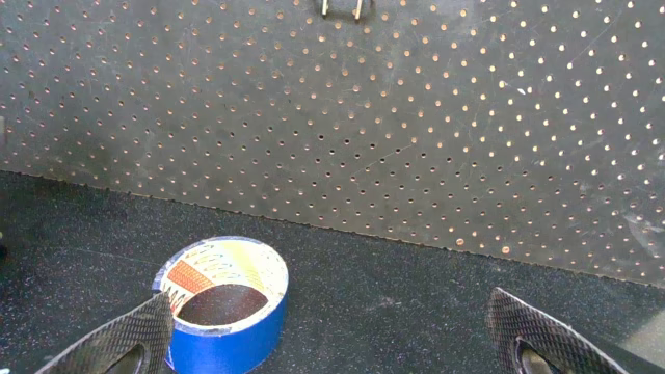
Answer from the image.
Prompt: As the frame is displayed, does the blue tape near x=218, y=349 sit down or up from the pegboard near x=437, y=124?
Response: Down

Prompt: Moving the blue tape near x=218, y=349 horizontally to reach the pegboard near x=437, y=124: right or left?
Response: Right

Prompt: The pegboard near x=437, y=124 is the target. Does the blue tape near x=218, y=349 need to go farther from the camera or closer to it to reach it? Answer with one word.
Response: Farther

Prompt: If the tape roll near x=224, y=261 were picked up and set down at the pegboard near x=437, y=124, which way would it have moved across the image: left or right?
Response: Right

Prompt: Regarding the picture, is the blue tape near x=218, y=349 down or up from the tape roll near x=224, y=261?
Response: Down

